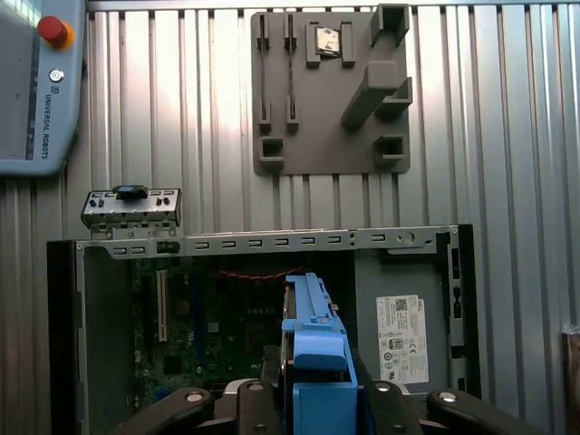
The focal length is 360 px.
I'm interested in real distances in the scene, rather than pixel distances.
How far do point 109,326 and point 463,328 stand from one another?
340 millimetres

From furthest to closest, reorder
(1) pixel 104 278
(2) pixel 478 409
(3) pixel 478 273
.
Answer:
(3) pixel 478 273
(1) pixel 104 278
(2) pixel 478 409

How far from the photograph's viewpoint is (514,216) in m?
0.485

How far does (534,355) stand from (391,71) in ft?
1.387

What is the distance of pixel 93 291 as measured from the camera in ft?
1.060

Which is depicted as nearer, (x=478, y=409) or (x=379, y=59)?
(x=478, y=409)

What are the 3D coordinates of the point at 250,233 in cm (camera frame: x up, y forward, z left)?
(-0.9, 31.2, 3.4)

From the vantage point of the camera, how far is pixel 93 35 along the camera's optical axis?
47.9cm

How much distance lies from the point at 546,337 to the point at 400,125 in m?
0.348

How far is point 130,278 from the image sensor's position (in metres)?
0.448

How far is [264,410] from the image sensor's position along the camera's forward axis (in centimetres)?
9.6

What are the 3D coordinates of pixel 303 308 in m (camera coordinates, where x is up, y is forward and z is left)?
(-0.040, 0.165, -0.006)

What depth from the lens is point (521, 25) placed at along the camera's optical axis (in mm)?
495

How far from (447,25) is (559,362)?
1.593 feet

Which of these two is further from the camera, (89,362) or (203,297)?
(203,297)

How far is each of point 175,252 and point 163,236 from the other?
0.178 feet

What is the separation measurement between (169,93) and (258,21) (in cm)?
15.1

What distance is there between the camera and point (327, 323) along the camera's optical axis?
14.0 cm

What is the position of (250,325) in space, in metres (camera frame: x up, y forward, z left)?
(-0.129, 0.449, 0.050)

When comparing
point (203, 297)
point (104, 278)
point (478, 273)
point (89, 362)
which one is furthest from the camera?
point (478, 273)

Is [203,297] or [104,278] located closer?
[104,278]

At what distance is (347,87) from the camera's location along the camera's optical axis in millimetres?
474

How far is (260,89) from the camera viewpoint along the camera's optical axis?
0.469 m
